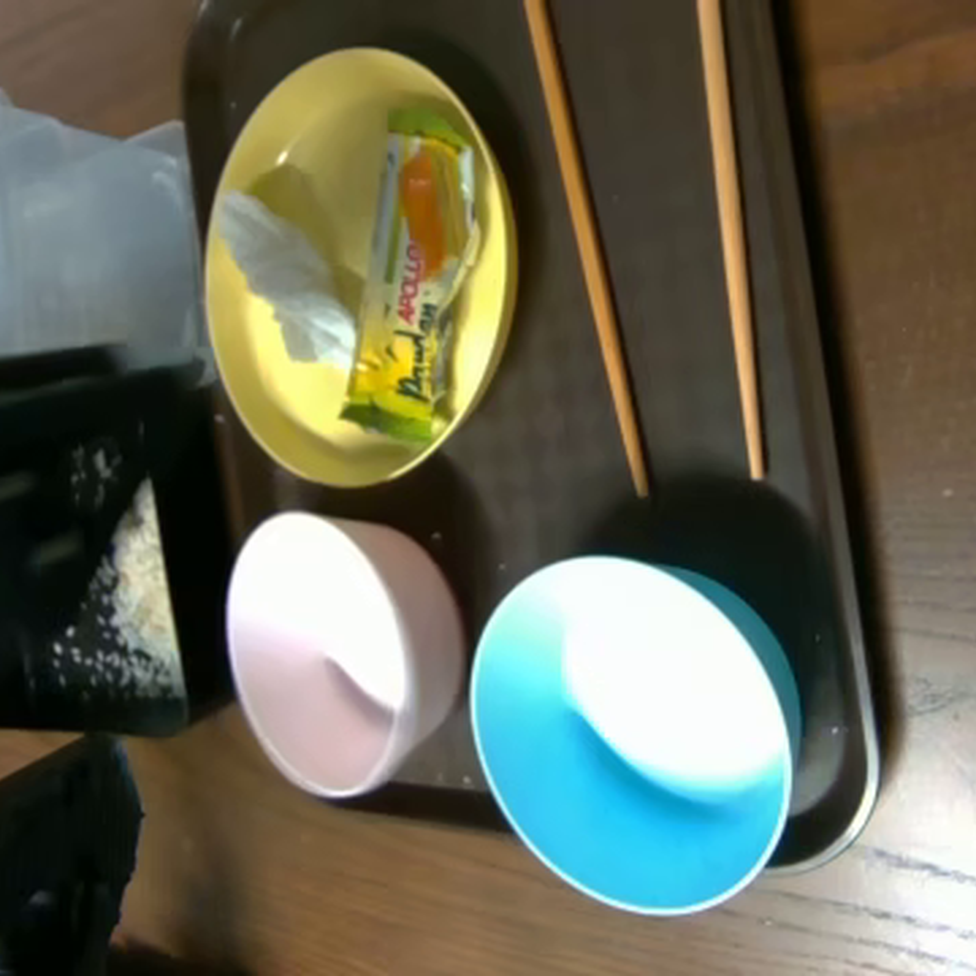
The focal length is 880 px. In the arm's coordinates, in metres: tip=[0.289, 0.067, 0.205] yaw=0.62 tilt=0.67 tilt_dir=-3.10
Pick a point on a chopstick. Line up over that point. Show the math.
Chopstick: at (611, 323)
Spot straight below the gripper: (939, 551)
Error right in the image ≈ -0.115 m
Error up in the image ≈ 0.075 m
Image right, in the arm's axes = (cos(yaw), sin(yaw)) = (cos(0.62), sin(0.62)) = (0.814, 0.581)
Image up, in the arm's axes = (-sin(yaw), cos(yaw)) = (-0.581, 0.814)
Move = error right × image right + error up × image up = -0.115 × (0.814, 0.581) + 0.075 × (-0.581, 0.814) = (-0.137, -0.006) m
Target = tip + move = (0.289, 0.067) + (-0.137, -0.006) = (0.152, 0.061) m
Length of the move = √((-0.137)² + (-0.006)²) = 0.137 m
Lined up already (within 0.02 m)? 0.137 ≥ 0.02, so no
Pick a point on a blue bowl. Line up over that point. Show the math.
Blue bowl: at (654, 849)
Spot straight below the gripper: (939, 551)
Error right in the image ≈ -0.087 m
Error up in the image ≈ -0.113 m
Image right, in the arm's axes = (cos(yaw), sin(yaw)) = (cos(0.62), sin(0.62)) = (0.814, 0.581)
Image up, in the arm's axes = (-sin(yaw), cos(yaw)) = (-0.581, 0.814)
Move = error right × image right + error up × image up = -0.087 × (0.814, 0.581) + (-0.113) × (-0.581, 0.814) = (-0.005, -0.143) m
Target = tip + move = (0.289, 0.067) + (-0.005, -0.143) = (0.284, -0.076) m
Length of the move = √((-0.005)² + (-0.143)²) = 0.143 m
Lined up already (within 0.02 m)? 0.143 ≥ 0.02, so no
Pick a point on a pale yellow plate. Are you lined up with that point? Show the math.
Pale yellow plate: at (310, 145)
Spot straight below the gripper: (939, 551)
Error right in the image ≈ -0.270 m
Error up in the image ≈ 0.163 m
Image right, in the arm's axes = (cos(yaw), sin(yaw)) = (cos(0.62), sin(0.62)) = (0.814, 0.581)
Image up, in the arm's axes = (-sin(yaw), cos(yaw)) = (-0.581, 0.814)
Move = error right × image right + error up × image up = -0.270 × (0.814, 0.581) + 0.163 × (-0.581, 0.814) = (-0.314, -0.024) m
Target = tip + move = (0.289, 0.067) + (-0.314, -0.024) = (-0.025, 0.043) m
Length of the move = √((-0.314)² + (-0.024)²) = 0.315 m
Lined up (within 0.02 m)? 0.315 ≥ 0.02, so no
